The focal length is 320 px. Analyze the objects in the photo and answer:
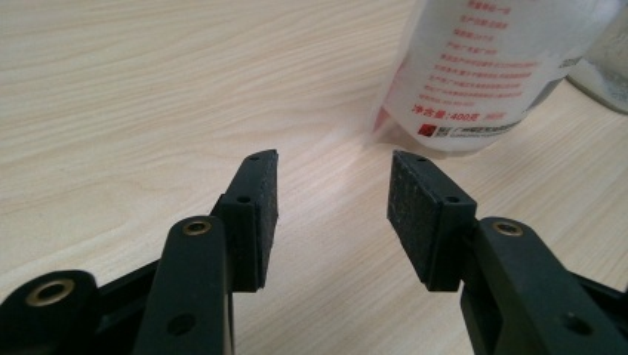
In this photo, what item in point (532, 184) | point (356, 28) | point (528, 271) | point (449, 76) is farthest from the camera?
point (356, 28)

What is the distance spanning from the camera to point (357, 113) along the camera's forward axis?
0.22 metres

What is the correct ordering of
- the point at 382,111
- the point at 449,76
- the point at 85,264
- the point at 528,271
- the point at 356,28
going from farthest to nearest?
the point at 356,28 → the point at 382,111 → the point at 449,76 → the point at 85,264 → the point at 528,271

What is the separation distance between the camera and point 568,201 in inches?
7.80

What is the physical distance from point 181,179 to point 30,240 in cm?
6.5

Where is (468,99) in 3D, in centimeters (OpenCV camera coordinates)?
(7.9, -4.0, 16.4)

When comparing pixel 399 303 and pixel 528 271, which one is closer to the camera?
pixel 528 271

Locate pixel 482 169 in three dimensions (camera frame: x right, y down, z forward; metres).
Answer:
(0.107, -0.005, 0.204)

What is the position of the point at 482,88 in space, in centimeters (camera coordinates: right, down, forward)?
(8.3, -4.4, 15.8)

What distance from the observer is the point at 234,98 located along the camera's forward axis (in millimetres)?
206

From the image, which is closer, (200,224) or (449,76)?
(200,224)

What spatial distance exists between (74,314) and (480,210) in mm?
188

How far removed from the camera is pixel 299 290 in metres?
0.14

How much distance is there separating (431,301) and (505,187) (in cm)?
9.7

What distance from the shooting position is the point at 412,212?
9.5 centimetres

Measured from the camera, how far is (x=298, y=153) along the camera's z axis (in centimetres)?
18.8

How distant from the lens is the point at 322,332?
5.13 inches

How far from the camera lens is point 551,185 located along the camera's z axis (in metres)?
0.20

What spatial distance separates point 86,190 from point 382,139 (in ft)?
0.53

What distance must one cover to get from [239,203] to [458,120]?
14.2cm

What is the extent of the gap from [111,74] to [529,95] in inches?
9.69

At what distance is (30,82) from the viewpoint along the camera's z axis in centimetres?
18.6
